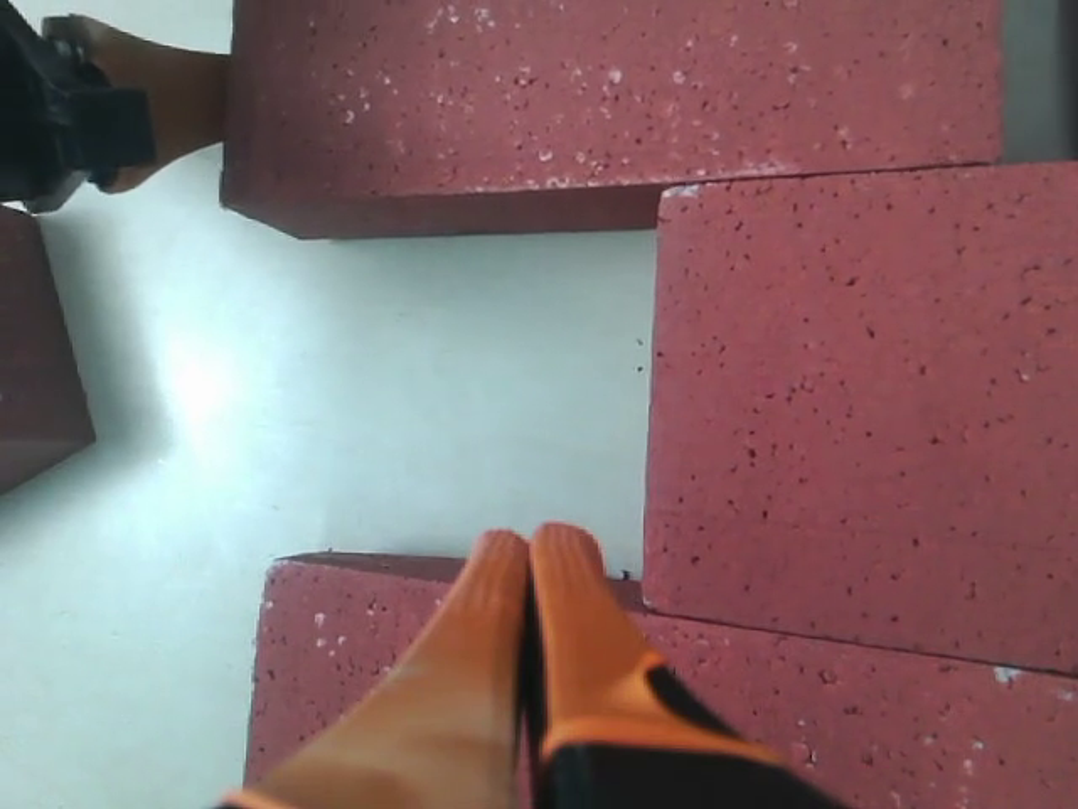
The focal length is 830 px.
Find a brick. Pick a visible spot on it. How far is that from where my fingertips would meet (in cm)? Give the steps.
Where the fingertips would meet: pixel (532, 589), depth ≈ 12.0 cm
Brick: pixel (428, 117), depth ≈ 27.6 cm
Forward = object depth - fingertip depth = 27.6 - 12.0 = 15.6 cm
Right of the fingertips ≈ -3.5 cm
Down from the fingertips ≈ -11.5 cm
Straight-line distance = √(forward² + right² + down²) = √(15.6² + (-3.5)² + (-11.5)²) = 19.7 cm
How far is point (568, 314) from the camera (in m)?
0.296
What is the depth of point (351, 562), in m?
0.284
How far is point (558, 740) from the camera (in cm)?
6.8
